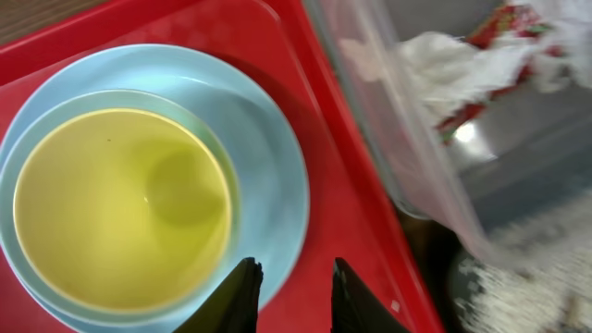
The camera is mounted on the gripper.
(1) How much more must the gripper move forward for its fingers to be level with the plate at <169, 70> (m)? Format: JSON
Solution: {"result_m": 0.121}
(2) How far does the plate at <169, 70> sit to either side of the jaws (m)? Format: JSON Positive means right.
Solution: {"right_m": -0.078}
